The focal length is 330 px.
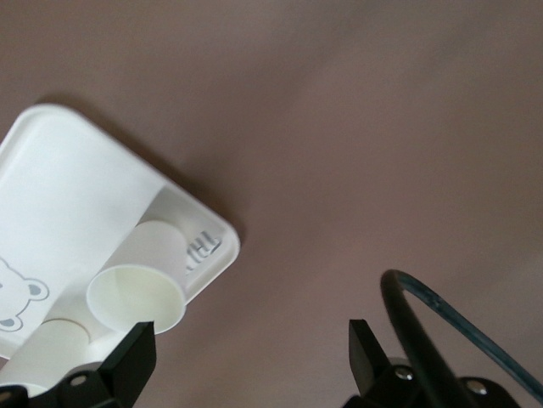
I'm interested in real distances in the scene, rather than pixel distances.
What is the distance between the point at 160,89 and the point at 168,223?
12.7cm

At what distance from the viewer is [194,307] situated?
0.382 m

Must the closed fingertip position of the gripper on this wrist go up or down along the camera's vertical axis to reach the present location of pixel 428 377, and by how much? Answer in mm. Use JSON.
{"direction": "up", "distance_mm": 17}

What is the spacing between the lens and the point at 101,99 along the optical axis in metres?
0.265

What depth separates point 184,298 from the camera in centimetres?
25.2

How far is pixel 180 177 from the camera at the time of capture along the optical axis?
30.3 centimetres

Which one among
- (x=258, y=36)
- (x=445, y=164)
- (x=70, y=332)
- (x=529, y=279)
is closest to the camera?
(x=258, y=36)

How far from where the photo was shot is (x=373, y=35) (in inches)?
10.13

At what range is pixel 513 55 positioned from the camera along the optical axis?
27.3 cm

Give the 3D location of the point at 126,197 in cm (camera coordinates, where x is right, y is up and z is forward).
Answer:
(-13.7, 0.7, 30.5)

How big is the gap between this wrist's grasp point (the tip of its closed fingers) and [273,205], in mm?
172

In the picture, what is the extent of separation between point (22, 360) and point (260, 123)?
322 millimetres

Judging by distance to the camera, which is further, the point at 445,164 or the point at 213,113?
the point at 445,164

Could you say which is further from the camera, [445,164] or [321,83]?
[445,164]

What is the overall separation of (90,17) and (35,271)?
0.252m

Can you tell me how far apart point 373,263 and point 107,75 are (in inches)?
12.52

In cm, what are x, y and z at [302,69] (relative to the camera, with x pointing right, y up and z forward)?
(2.4, 11.0, 26.6)

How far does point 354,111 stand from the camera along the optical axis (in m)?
0.286

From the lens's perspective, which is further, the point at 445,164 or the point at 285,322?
the point at 285,322

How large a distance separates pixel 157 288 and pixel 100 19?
209 millimetres

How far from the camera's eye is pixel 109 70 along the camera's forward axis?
255 millimetres

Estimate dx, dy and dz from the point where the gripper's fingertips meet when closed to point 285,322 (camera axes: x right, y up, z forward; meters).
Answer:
(0.026, -0.086, 0.243)

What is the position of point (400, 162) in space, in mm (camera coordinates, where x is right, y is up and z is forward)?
(121, 41, 313)

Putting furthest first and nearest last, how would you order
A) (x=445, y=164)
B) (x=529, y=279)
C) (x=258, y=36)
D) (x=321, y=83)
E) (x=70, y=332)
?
(x=529, y=279) → (x=70, y=332) → (x=445, y=164) → (x=321, y=83) → (x=258, y=36)

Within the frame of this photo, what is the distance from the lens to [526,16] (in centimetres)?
25.9

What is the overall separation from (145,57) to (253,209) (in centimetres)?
16.0

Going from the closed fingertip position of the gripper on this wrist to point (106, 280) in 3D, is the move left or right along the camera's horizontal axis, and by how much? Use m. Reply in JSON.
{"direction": "left", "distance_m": 0.116}
